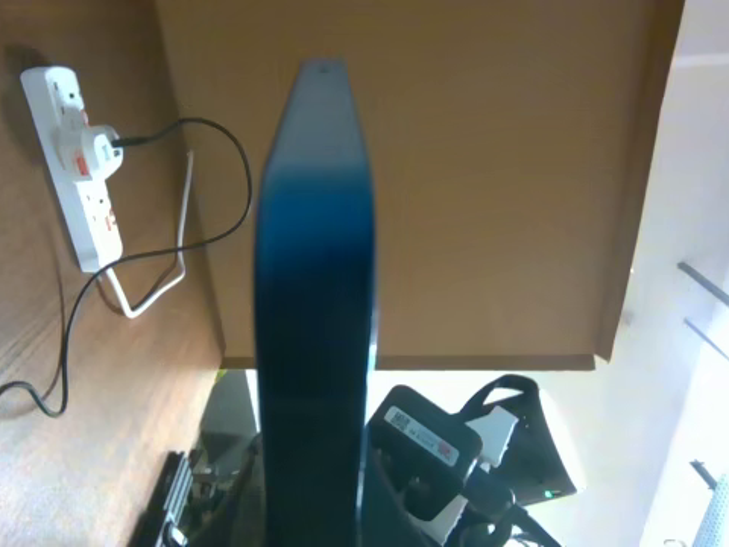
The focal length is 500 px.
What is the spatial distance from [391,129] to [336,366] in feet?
2.705

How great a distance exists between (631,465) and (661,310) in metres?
1.082

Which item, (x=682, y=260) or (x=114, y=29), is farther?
(x=682, y=260)

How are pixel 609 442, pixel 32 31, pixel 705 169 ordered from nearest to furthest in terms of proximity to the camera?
pixel 32 31 → pixel 705 169 → pixel 609 442

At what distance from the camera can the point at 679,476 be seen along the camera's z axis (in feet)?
10.038

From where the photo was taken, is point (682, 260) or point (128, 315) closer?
point (128, 315)

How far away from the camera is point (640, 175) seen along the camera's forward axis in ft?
2.797

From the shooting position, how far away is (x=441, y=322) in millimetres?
1005

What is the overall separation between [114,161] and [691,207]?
107.19 inches

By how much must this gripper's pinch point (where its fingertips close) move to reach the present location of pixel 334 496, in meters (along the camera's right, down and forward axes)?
(0.005, -0.005, -0.031)

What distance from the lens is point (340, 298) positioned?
0.053 m

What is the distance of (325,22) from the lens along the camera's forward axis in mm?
771

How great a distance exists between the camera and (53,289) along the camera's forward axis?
458mm

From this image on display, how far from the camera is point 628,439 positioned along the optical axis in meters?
3.074

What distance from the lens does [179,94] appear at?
823 millimetres

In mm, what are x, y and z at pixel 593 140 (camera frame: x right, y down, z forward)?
(375, -219, 843)

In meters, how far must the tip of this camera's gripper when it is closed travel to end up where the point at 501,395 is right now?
0.222

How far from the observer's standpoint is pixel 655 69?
79.2 cm

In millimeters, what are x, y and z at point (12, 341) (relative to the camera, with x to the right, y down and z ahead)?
(-301, 58, 397)

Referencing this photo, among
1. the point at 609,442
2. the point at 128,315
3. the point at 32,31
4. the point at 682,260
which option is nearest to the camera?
the point at 32,31

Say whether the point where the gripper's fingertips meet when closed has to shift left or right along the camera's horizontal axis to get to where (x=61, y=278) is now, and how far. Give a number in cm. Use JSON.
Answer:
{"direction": "left", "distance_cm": 29.6}

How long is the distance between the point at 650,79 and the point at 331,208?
36.11 inches

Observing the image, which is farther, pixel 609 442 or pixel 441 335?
pixel 609 442

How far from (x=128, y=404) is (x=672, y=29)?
3.083 ft

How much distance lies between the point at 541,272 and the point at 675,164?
1897 millimetres

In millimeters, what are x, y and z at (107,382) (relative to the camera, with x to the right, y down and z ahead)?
(-300, 127, 549)

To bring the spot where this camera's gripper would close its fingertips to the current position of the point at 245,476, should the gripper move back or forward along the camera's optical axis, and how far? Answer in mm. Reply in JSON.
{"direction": "back", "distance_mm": 19}
